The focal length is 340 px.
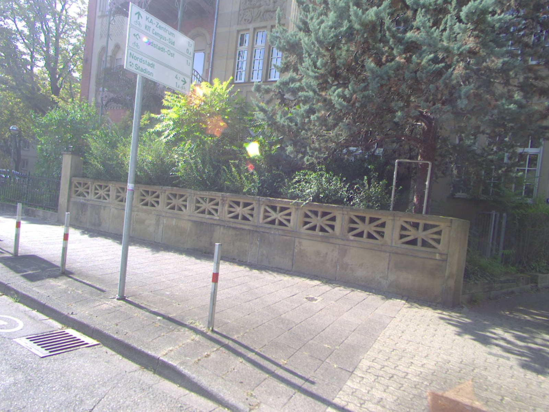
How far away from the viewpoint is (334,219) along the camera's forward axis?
695cm

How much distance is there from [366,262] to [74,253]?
566 cm

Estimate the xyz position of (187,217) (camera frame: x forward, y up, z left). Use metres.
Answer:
(8.10, -0.26, 2.06)

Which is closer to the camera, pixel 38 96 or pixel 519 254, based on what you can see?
pixel 519 254

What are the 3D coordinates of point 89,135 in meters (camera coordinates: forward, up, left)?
(10.49, 2.03, 5.56)

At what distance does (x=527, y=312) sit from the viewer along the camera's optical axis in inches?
219

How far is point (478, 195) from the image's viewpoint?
10.1 m

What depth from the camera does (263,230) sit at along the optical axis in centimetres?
710

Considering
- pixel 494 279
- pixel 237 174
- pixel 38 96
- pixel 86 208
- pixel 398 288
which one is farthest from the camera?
pixel 38 96

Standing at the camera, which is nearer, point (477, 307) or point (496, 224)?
point (477, 307)

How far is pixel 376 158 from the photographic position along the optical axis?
8.12m

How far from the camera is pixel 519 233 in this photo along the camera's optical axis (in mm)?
8695

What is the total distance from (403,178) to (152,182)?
265 inches

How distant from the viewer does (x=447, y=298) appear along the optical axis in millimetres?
5390

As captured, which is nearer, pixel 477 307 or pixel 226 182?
pixel 477 307

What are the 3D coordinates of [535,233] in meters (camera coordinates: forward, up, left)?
(8.19, -0.67, -6.50)

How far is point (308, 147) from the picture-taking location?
252 inches

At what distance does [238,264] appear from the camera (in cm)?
706

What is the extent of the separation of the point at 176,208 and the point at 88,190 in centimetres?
340

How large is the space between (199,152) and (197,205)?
4.34ft

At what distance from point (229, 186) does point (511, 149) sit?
5.85 meters

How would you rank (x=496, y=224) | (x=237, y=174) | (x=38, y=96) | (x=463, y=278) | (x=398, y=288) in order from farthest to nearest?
(x=38, y=96) > (x=496, y=224) > (x=237, y=174) > (x=398, y=288) > (x=463, y=278)

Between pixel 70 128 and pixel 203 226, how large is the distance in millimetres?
5999
